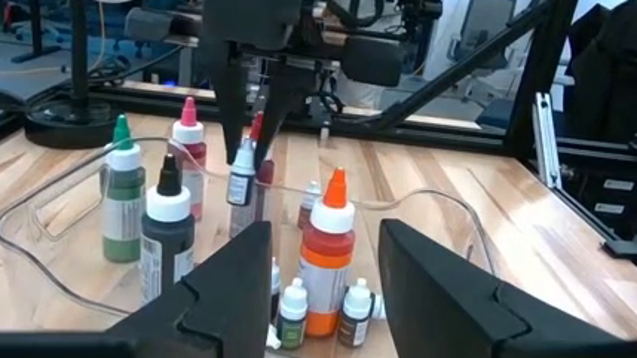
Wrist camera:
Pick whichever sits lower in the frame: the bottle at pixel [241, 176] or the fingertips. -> the fingertips
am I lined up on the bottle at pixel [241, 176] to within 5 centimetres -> nope
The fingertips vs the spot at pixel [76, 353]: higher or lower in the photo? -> higher
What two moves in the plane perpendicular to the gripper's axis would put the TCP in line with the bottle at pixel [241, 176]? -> 4.3 centimetres left; 7.1 centimetres down
